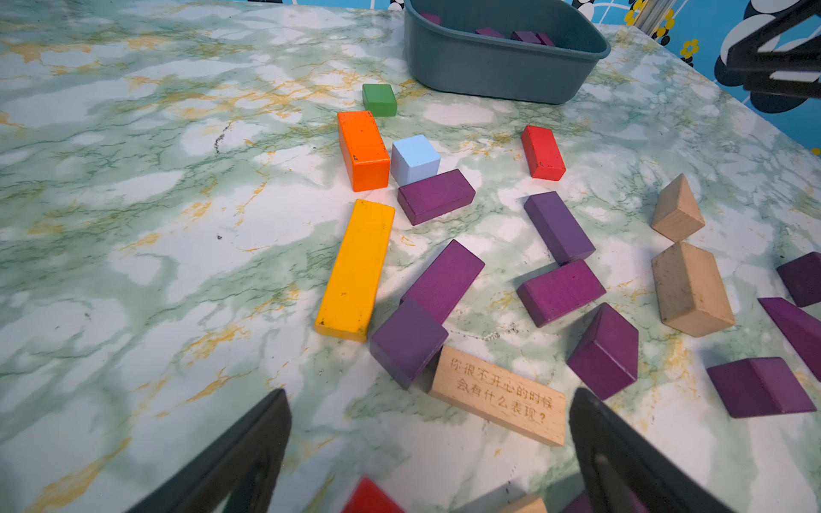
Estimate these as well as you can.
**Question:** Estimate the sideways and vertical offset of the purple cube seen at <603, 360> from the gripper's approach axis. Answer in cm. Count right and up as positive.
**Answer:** (10.9, -5.3)

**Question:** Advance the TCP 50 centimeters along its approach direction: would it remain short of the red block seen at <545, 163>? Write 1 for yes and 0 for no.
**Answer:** 0

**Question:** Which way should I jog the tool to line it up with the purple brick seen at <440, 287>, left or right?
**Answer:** right

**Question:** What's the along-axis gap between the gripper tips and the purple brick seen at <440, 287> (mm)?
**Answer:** 93

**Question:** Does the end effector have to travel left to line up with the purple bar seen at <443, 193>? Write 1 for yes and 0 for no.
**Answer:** 0

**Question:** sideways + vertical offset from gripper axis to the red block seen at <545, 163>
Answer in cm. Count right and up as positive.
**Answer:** (11.8, 2.5)

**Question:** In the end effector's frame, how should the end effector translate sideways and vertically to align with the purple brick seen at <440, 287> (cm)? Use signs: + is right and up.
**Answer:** (1.1, -2.3)

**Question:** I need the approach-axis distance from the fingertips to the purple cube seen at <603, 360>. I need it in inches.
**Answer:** 2.5

